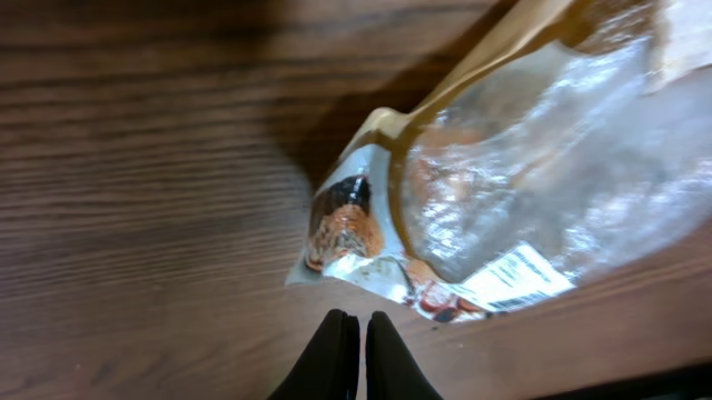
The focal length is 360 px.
Where along the depth axis is the surface at [299, 307], counting from the camera? Use millimeters. Leave out the unit.
191
Distance of the surface at [299, 307] relative to the surface at [395, 272]? Use millimeters. Leave out the unit.
80
Distance between the surface at [642, 83] and the surface at [227, 271] please
Use millimeters. Leave out the unit.
166
The surface at [642, 83] further away than the surface at [227, 271]? Write 1 for yes and 0 for no.
0
Calculate the distance from the surface at [299, 48] to the surface at [640, 185]. Use millimeters. Leave out the unit.
119
the depth at the surface at [640, 185]? Use millimeters. Leave out the unit.
119
Would the surface at [299, 48] be more than 60 millimeters from the camera in this shot? Write 1 for yes and 0 for no.
1
Depth estimate for the surface at [395, 272], please. Use millimeters. Leave out the unit.
131
